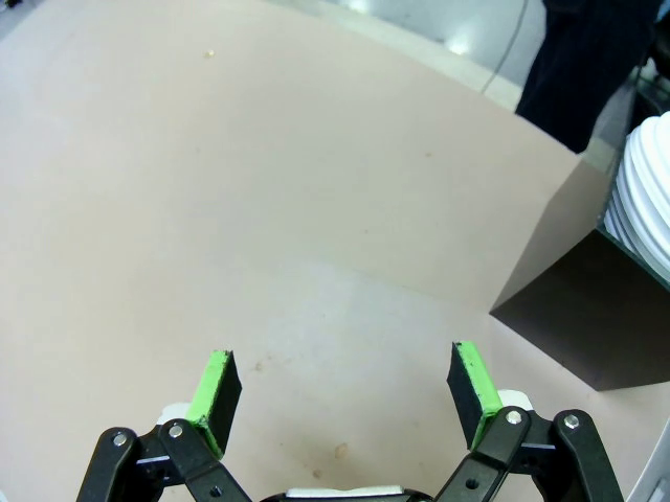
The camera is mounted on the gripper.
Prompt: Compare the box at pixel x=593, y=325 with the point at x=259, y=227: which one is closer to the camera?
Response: Going with the box at pixel x=593, y=325.

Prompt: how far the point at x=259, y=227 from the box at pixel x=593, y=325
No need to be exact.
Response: The distance is about 9in.

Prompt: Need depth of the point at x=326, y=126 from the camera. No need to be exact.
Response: Roughly 12in from the viewpoint.

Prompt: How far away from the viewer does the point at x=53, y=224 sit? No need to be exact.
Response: Around 12in.

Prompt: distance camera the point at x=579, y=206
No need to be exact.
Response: Looks like 6in.

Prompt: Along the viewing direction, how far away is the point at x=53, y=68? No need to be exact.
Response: Looks like 16in.

